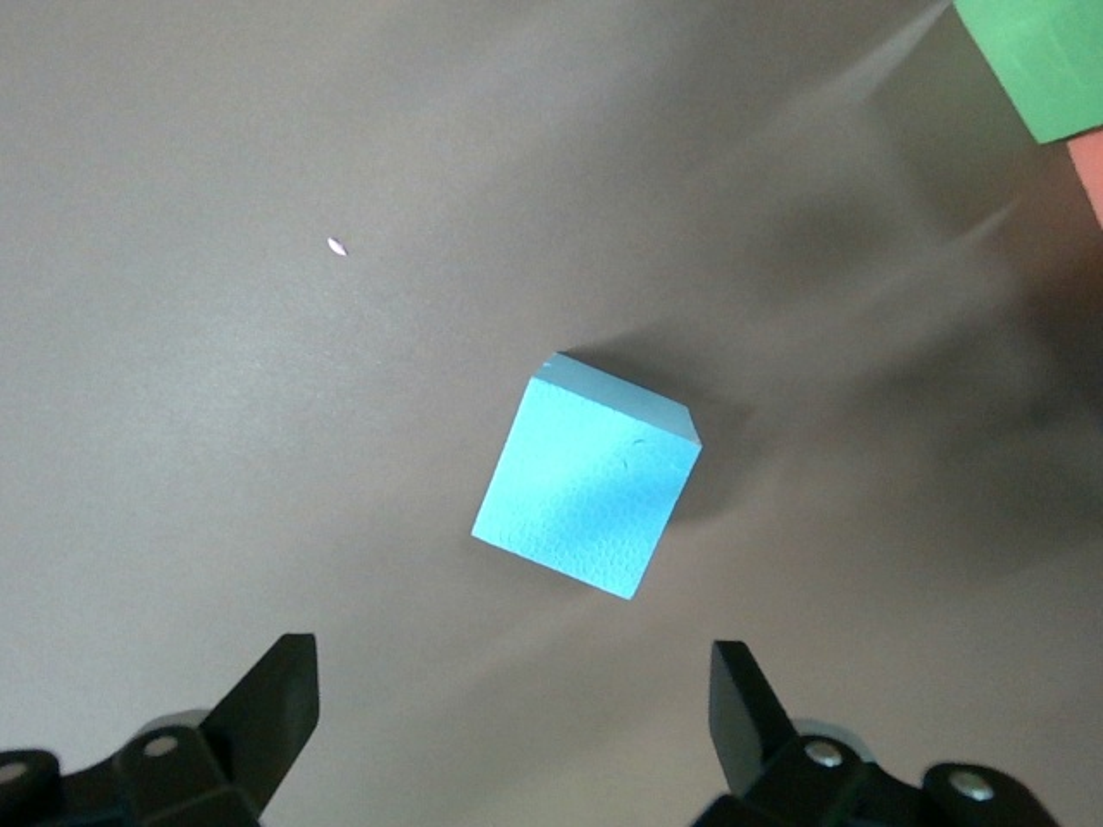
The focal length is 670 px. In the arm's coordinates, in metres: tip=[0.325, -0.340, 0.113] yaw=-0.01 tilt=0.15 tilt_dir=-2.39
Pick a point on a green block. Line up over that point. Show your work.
Green block: at (1040, 43)
Where the gripper would land: (546, 571)
Error right in the picture ≈ 0.155 m
Error up in the picture ≈ 0.166 m
Picture right, in the arm's axes = (cos(yaw), sin(yaw)) = (cos(-0.01), sin(-0.01)) = (1.000, -0.010)
Picture up, in the arm's axes = (-sin(yaw), cos(yaw)) = (0.010, 1.000)
Move = error right × picture right + error up × picture up = 0.155 × (1.000, -0.010) + 0.166 × (0.010, 1.000) = (0.157, 0.164) m
Target = tip + move = (0.325, -0.340) + (0.157, 0.164) = (0.482, -0.176) m
Length of the move = √(0.157² + 0.164²) = 0.227 m
Already lined up (within 0.02 m)? 0.227 ≥ 0.02, so no
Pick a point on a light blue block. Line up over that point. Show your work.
Light blue block: at (598, 455)
Where the gripper would land: (546, 571)
Error right in the picture ≈ 0.019 m
Error up in the picture ≈ 0.040 m
Picture right, in the arm's axes = (cos(yaw), sin(yaw)) = (cos(-0.01), sin(-0.01)) = (1.000, -0.010)
Picture up, in the arm's axes = (-sin(yaw), cos(yaw)) = (0.010, 1.000)
Move = error right × picture right + error up × picture up = 0.019 × (1.000, -0.010) + 0.040 × (0.010, 1.000) = (0.019, 0.040) m
Target = tip + move = (0.325, -0.340) + (0.019, 0.040) = (0.344, -0.300) m
Length of the move = √(0.019² + 0.040²) = 0.044 m
Already lined up (within 0.02 m)? 0.044 ≥ 0.02, so no
